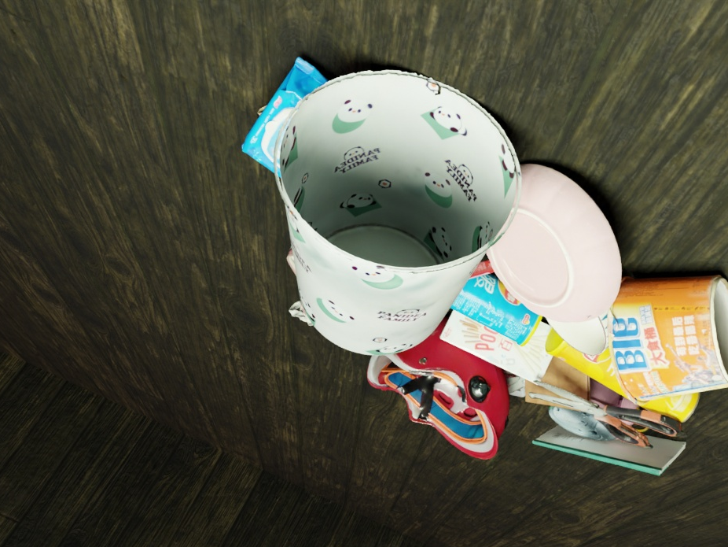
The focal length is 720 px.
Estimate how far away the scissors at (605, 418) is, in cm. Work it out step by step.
Edges: (531, 396), (677, 434)
Physical size across the line of sight ≈ 21.3 cm
Size in pixels = √((677 − 531)² + (434 − 396)²) = 151 px
Depth = focal length × physical size / size in pixels = 720 × 21.3 / 151 = 101.6 cm
